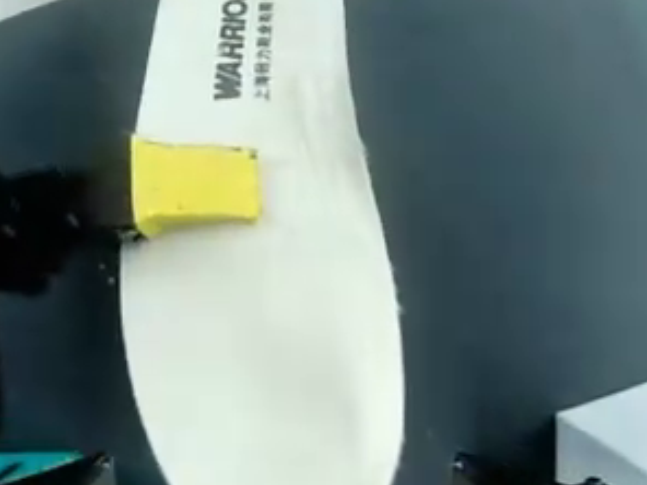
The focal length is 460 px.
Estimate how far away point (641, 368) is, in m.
0.308
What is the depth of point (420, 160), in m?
0.310
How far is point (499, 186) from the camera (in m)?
0.307
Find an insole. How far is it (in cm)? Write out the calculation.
Location: (263, 344)
Edge pixels: (122, 261), (382, 223)
Apparent size = √((382 - 122)² + (261 - 223)²) = 263 px
Real size ≈ 8.0 cm
Distance from the camera = focal length × real size / apparent size = 460 × 8.0 / 263 = 14.0 cm
